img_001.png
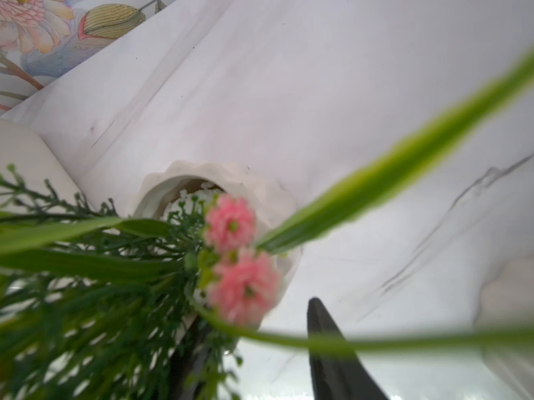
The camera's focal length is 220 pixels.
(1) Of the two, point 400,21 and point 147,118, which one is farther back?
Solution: point 147,118
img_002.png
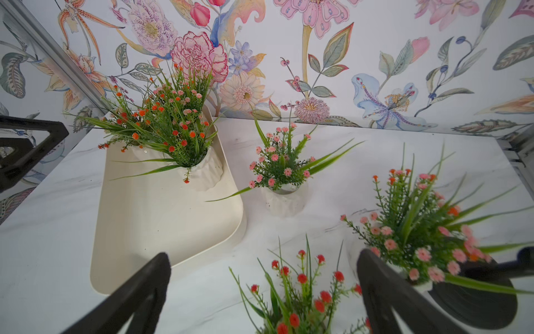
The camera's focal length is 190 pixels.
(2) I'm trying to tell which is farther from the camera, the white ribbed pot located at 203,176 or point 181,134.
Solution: the white ribbed pot located at 203,176
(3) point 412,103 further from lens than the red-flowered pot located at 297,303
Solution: yep
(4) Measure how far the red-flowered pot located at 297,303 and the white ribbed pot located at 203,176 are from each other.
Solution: approx. 27.1cm
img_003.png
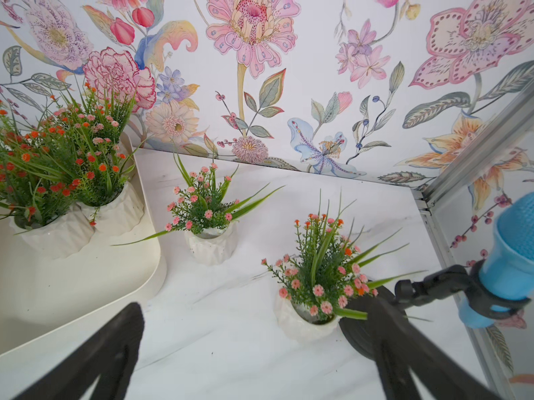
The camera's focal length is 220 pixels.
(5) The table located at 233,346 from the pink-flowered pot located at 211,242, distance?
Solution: approx. 14.8cm
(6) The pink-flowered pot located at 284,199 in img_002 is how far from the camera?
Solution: approx. 31.8cm
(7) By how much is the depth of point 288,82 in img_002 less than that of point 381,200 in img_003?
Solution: 10.6cm
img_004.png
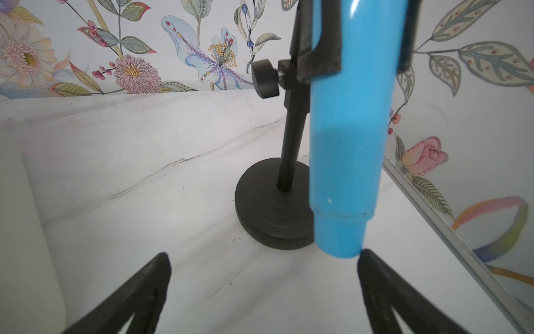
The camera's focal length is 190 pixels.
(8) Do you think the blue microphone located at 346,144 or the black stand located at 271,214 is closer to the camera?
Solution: the blue microphone
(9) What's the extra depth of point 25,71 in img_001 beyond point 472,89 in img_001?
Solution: approx. 10.4cm
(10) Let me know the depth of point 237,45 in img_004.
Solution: approx. 38.8cm
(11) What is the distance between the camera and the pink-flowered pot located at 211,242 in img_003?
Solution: approx. 34.4cm
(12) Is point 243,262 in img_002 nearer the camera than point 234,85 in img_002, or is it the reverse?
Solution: point 243,262 in img_002
